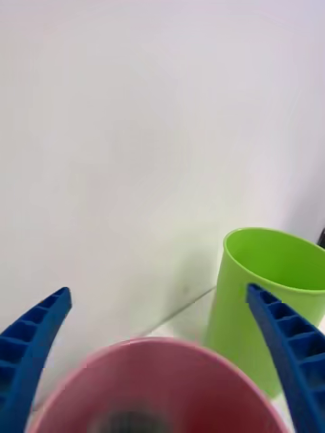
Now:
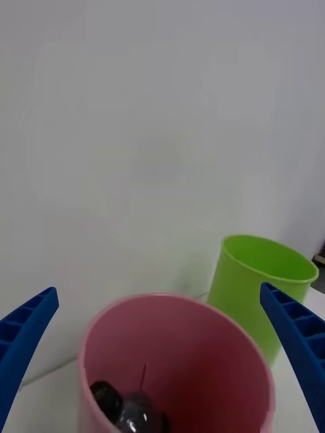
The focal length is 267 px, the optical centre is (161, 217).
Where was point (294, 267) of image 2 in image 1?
[311, 264]
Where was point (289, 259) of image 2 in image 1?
[304, 254]
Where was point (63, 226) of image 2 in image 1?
[11, 254]
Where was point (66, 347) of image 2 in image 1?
[44, 385]
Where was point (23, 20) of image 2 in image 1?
out of view
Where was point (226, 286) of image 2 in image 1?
[231, 298]
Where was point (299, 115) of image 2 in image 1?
[308, 75]
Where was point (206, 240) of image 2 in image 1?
[205, 236]
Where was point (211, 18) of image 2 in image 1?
out of view
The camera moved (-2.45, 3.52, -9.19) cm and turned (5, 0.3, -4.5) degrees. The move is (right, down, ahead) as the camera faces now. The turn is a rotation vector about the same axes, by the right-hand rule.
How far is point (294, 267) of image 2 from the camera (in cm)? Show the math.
In image 1: (311, 264)
Lens distortion: small
Corrected for the turn = (311, 264) rotated by (-5, -0.3, 4.5) degrees = (307, 300)
Disparity in y = 300 − 267 = 33 px
Pixels from centre = 300 − 217 = 83 px
Depth = (focal length × move down − pixels from centre × move ahead) / disparity = (267 × 3.52 − 83 × (-9.19)) / 33 = (939.84 − (-762.77)) / 33 = 1702.61 / 33 = 51.6 cm
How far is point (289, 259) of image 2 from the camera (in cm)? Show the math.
In image 1: (304, 254)
Lens distortion: small
Corrected for the turn = (304, 254) rotated by (-5, -0.3, 4.5) degrees = (300, 289)
Disparity in y = 289 − 259 = 30 px
Pixels from centre = 289 − 217 = 72 px
Depth = (focal length × move down − pixels from centre × move ahead) / disparity = (267 × 3.52 − 72 × (-9.19)) / 30 = (939.84 − (-661.68)) / 30 = 1601.52 / 30 = 53.4 cm
